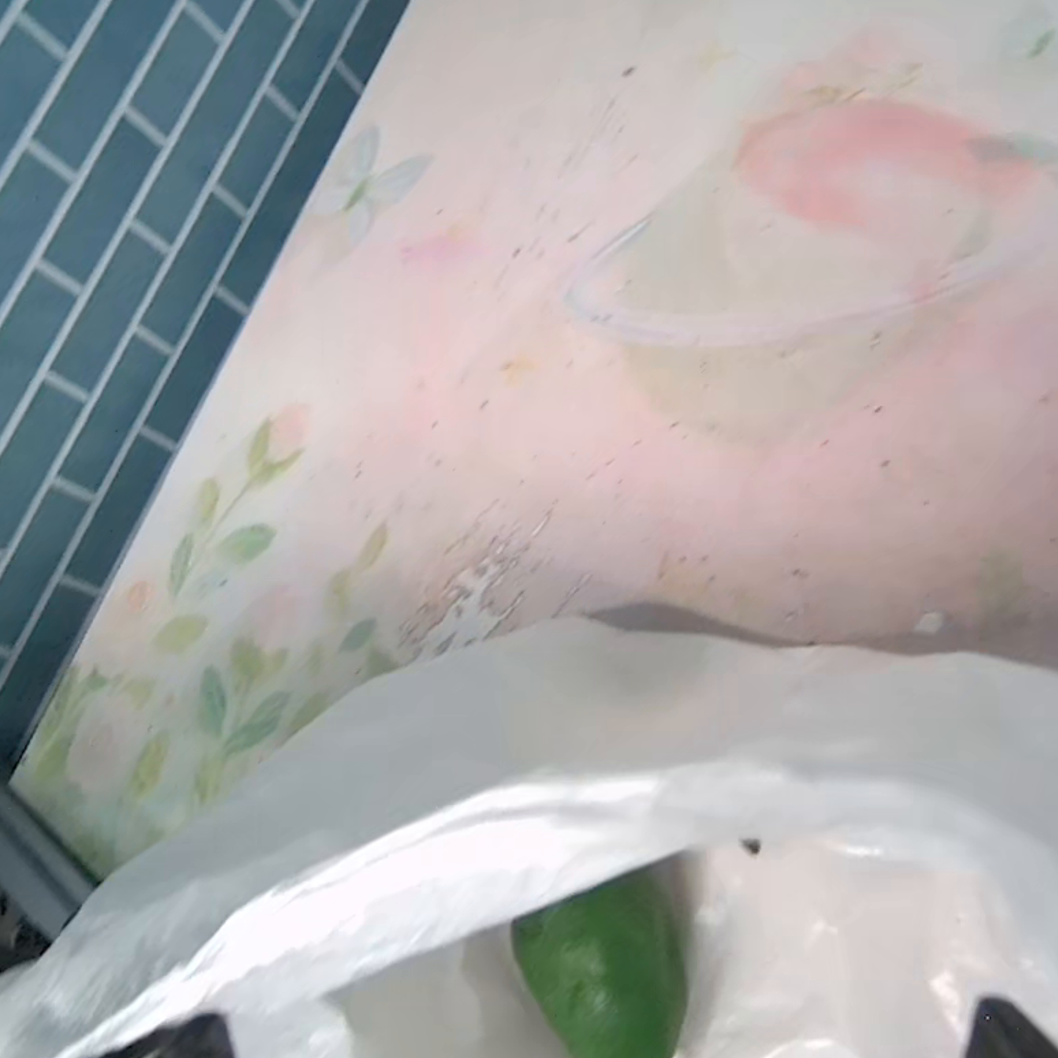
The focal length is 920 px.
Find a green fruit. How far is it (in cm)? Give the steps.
Pixel: (595, 946)
Edges: (545, 1013), (683, 958)
Size in the image = sqrt((683 - 545)**2 + (1013 - 958)**2) = 149 px
Real size ~ 5.6 cm
Distance from the camera = focal length * real size / size in the image = 920 * 5.6 / 149 = 34.6 cm
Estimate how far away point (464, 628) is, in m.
0.516
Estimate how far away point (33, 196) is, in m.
0.647
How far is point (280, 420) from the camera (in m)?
0.674
